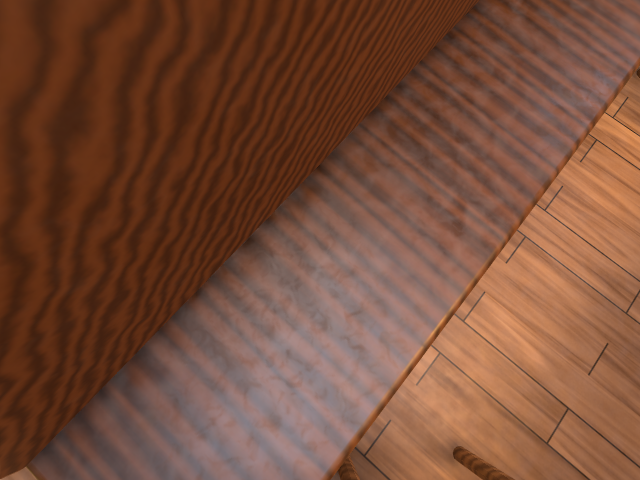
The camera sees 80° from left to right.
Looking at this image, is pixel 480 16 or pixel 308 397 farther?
pixel 480 16

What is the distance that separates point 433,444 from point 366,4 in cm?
116.4

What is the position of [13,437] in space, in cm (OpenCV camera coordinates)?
(-41.0, 26.4, 50.6)

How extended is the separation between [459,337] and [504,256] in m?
0.330

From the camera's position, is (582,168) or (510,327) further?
(582,168)

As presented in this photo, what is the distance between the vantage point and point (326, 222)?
0.770 m

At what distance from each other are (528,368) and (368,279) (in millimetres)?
815

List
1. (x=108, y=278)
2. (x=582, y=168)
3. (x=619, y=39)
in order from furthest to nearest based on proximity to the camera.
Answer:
(x=582, y=168) > (x=619, y=39) > (x=108, y=278)

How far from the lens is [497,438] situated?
1154 millimetres

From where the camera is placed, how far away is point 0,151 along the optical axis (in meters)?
0.230

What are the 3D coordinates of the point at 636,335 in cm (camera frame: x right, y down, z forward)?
(105.2, 31.7, 125.9)

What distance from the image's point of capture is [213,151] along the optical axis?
0.423 metres

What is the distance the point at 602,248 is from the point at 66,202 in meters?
1.587

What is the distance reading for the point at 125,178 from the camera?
1.104ft

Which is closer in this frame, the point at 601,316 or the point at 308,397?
the point at 308,397

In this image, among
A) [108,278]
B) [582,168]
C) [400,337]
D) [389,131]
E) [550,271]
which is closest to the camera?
[108,278]

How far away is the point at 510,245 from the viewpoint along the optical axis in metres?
1.326

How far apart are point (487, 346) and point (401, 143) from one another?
2.547 feet

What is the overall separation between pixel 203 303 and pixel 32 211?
458 mm

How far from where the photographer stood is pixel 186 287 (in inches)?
25.45

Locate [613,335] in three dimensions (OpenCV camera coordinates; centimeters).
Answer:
(97.3, 31.7, 125.6)

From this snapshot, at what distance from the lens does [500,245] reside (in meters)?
0.775

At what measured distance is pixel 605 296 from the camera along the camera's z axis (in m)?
1.291
